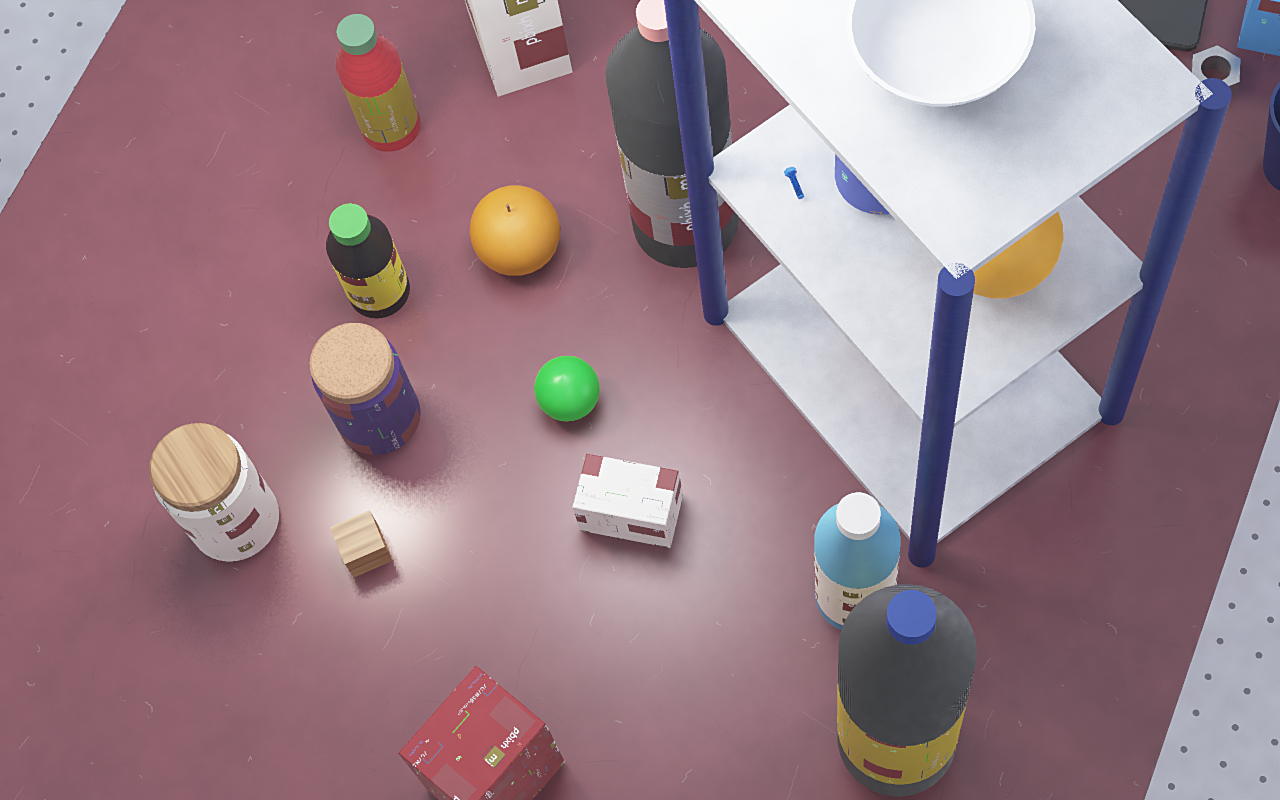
Q: What's the depth of the bowl at column 940, row 46 in this frame, in m?
A: 1.24
Q: In this photo, does the box at column 628, row 500 lie less than 3 m from the point the shot was taken from?
A: Yes
Q: Less than 0.7 m between the lens and the bottle at column 853, row 555?
A: No
Q: What's the length of the vector from the box at column 628, row 500 to the spot at pixel column 93, row 768, in m?
A: 0.46
Q: Compute the depth of the spot at pixel column 353, row 102 in camera coordinates. Give it in m.
A: 1.74
